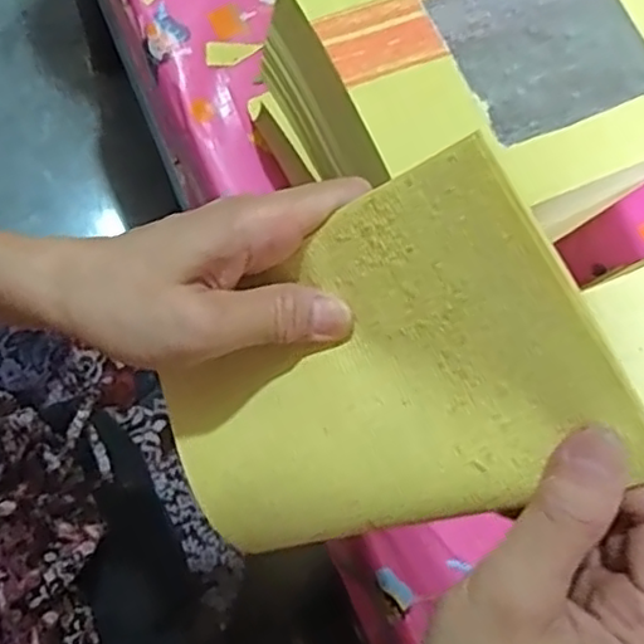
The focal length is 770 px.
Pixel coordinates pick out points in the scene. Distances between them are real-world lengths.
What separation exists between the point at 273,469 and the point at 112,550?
0.762 ft

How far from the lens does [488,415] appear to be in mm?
271

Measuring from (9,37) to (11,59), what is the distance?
51 mm

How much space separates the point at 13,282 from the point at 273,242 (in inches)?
3.84

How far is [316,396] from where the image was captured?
11.60 inches

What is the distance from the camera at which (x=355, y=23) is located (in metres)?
0.383

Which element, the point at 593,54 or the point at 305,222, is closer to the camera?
the point at 305,222

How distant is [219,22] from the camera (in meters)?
0.520

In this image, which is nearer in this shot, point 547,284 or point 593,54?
point 547,284

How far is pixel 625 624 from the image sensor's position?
0.825 feet

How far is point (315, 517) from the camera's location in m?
0.298

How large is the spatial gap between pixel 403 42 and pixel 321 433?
0.693 ft

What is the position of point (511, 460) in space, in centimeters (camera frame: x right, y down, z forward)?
(6.0, 4.4, 26.8)

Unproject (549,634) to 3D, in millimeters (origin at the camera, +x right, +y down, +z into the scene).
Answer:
(66, 91, 251)

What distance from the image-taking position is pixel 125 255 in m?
0.262

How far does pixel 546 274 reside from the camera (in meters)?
0.246

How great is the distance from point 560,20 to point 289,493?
286 millimetres

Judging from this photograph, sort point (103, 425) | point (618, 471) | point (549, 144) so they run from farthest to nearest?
point (103, 425) → point (549, 144) → point (618, 471)

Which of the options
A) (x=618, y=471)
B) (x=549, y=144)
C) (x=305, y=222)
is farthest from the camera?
(x=549, y=144)

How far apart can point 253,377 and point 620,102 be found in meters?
0.249

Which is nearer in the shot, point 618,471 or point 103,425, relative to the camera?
point 618,471

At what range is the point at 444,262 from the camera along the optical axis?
25.9cm

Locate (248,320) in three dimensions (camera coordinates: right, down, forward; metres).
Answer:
(-0.026, -0.001, 0.268)
